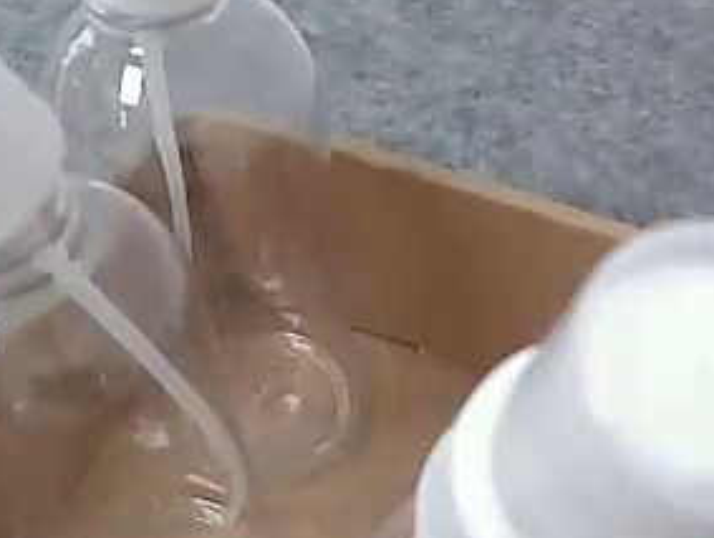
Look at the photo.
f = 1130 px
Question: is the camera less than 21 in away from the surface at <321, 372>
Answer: yes

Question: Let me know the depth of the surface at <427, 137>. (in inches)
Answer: 11.7

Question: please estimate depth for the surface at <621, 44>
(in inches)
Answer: 12.4

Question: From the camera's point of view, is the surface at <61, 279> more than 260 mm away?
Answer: no

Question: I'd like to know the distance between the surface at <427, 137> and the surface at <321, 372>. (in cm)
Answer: 8.2

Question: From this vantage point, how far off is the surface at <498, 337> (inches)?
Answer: 9.0

